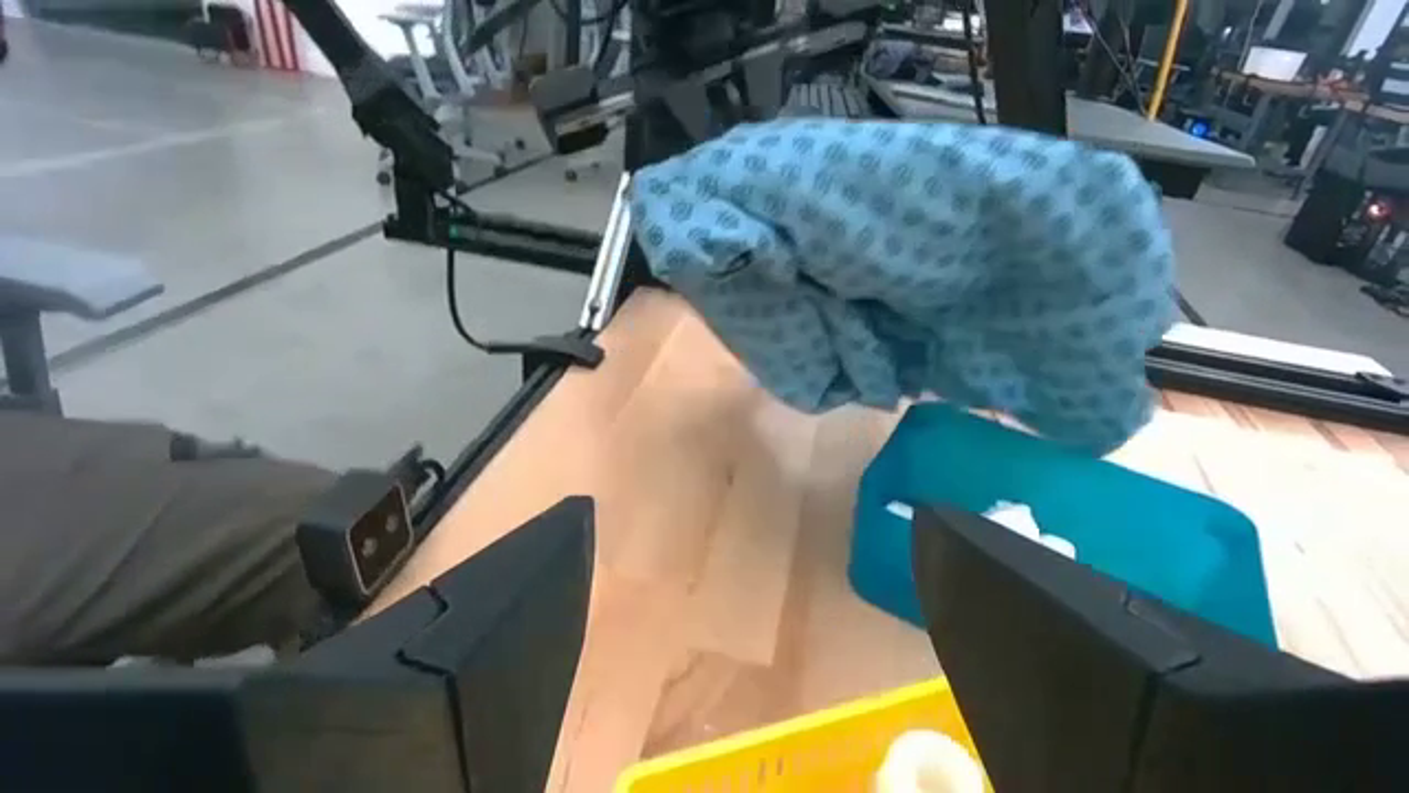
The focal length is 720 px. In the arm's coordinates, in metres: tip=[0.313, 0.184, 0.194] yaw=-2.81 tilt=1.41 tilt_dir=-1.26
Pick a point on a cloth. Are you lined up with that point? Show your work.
Cloth: pixel (908, 261)
Spot straight below the gripper: below the image
Error right in the image ≈ 0.082 m
Error up in the image ≈ 0.210 m
Image right, in the arm's axes = (cos(yaw), sin(yaw)) = (cos(-2.81), sin(-2.81)) = (-0.946, -0.326)
Image up, in the arm's axes = (-sin(yaw), cos(yaw)) = (0.326, -0.946)
Move = error right × image right + error up × image up = 0.082 × (-0.946, -0.326) + 0.210 × (0.326, -0.946) = (-0.009, -0.225) m
New position = tip + move = (0.313, 0.184) + (-0.009, -0.225) = (0.304, -0.041) m
Length of the move = √((-0.009)² + (-0.225)²) = 0.225 m
Lined up (within 0.02 m)? 0.225 ≥ 0.02, so no
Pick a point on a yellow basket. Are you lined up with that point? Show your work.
Yellow basket: pixel (820, 752)
Spot straight below the gripper: below the image
Error right in the image ≈ 0.049 m
Error up in the image ≈ 0.076 m
Image right, in the arm's axes = (cos(yaw), sin(yaw)) = (cos(-2.81), sin(-2.81)) = (-0.946, -0.326)
Image up, in the arm's axes = (-sin(yaw), cos(yaw)) = (0.326, -0.946)
Move = error right × image right + error up × image up = 0.049 × (-0.946, -0.326) + 0.076 × (0.326, -0.946) = (-0.022, -0.088) m
New position = tip + move = (0.313, 0.184) + (-0.022, -0.088) = (0.291, 0.096) m
Length of the move = √((-0.022)² + (-0.088)²) = 0.091 m
Lined up (within 0.02 m)? 0.091 ≥ 0.02, so no
